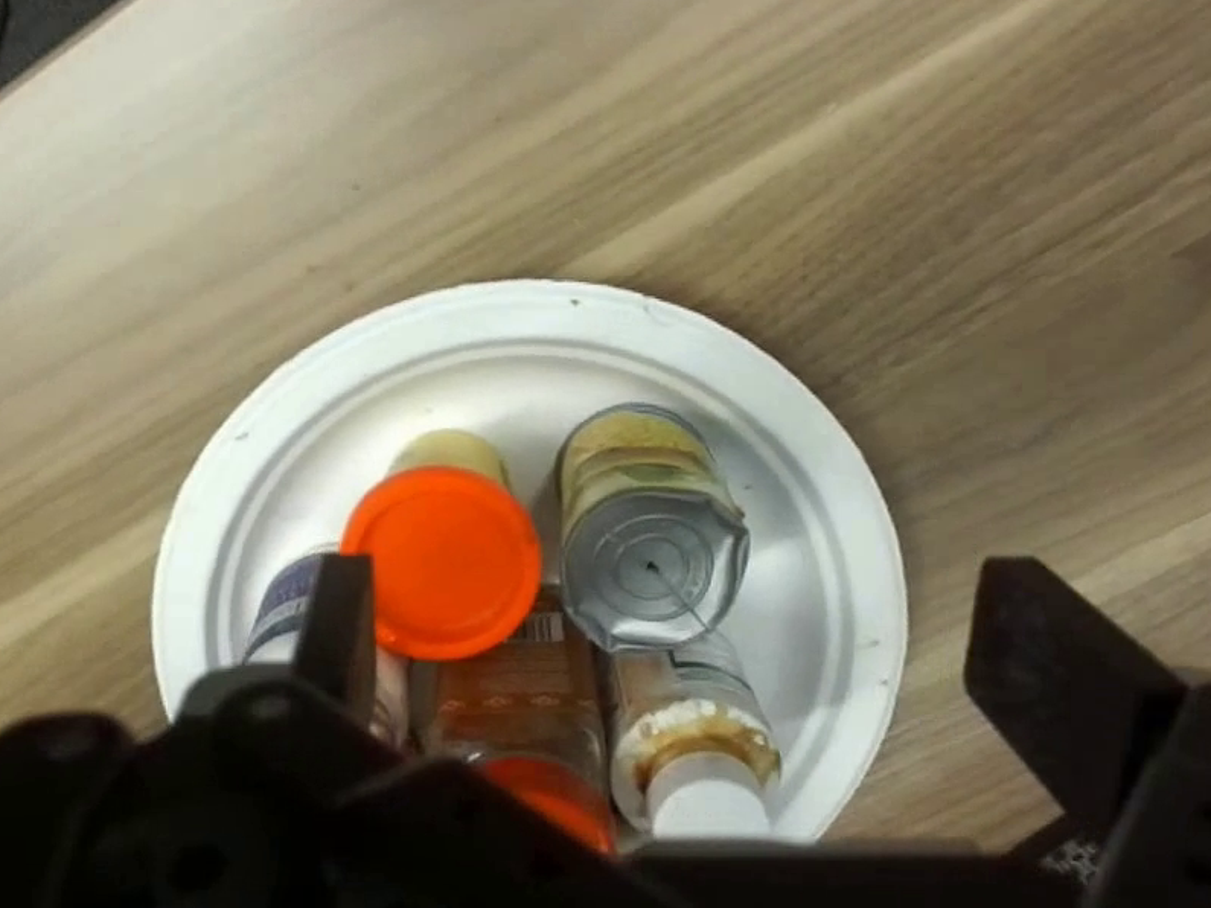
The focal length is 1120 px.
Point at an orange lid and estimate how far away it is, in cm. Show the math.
Pixel: (444, 530)
Opposite edges: (411, 469), (482, 651)
Size in pixels = sqrt((482 - 411)^2 + (651 - 469)^2) = 195 px
Actual size: about 5.0 cm
Distance = focal length * actual size / size in pixels = 1120 * 5.0 / 195 = 28.7 cm
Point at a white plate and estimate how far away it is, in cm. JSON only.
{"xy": [498, 360], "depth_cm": 31.1}
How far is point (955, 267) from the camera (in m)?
0.305
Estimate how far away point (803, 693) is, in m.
0.336
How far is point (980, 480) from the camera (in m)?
0.325
